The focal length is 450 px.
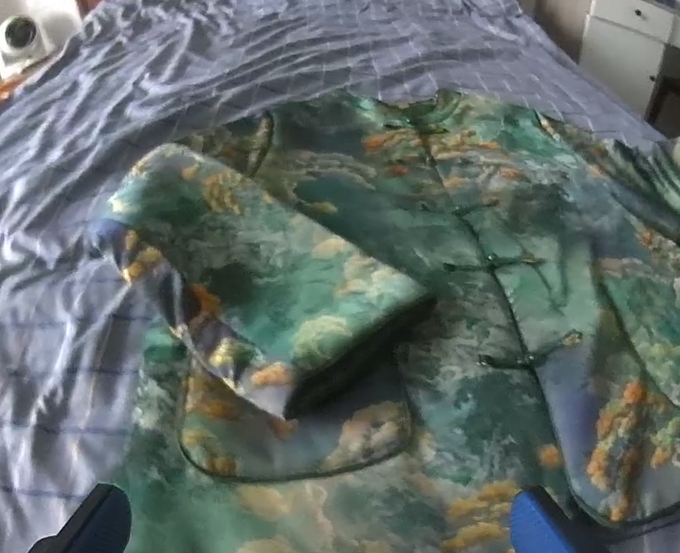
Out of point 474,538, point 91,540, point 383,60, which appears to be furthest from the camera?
point 383,60

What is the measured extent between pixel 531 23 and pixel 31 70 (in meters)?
1.906

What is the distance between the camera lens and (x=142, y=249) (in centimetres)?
28.6

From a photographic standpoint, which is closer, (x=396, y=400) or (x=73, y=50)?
(x=396, y=400)

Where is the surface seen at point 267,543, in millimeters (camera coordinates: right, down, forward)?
(-38, 137, 207)

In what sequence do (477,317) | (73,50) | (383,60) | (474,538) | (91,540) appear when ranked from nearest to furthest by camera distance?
(91,540)
(474,538)
(477,317)
(383,60)
(73,50)

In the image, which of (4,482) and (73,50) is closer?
(4,482)

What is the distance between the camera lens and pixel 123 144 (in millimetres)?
544

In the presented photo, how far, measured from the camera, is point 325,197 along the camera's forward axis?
0.432 m

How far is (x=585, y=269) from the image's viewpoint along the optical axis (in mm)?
355

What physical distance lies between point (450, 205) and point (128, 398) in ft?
1.098

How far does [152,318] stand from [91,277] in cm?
9.5

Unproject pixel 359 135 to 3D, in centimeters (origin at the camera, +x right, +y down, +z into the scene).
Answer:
(2.4, -17.3, 54.3)

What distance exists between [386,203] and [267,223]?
0.423 ft

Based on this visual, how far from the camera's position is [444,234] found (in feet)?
1.290

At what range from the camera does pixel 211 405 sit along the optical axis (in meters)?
0.258

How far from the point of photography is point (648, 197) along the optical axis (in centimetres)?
45.6

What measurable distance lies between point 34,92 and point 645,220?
123.5 cm

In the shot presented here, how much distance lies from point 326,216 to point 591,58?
1749mm

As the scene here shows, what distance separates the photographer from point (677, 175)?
0.476 metres

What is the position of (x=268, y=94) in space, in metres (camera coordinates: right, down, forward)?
(-0.108, -0.292, 0.684)

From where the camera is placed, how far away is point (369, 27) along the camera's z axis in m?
1.111

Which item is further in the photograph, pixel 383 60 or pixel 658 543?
pixel 383 60
